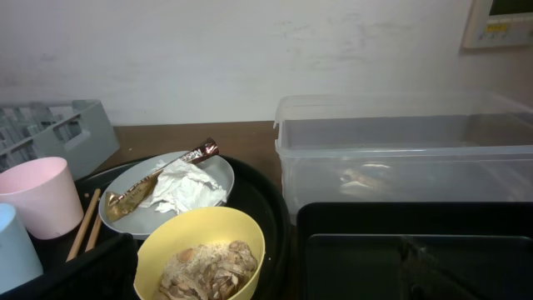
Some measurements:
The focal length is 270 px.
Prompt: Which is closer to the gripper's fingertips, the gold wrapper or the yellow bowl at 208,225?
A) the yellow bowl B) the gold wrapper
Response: A

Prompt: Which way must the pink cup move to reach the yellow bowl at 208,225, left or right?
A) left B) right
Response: B

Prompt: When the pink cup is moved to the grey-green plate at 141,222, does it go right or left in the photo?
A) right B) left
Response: A

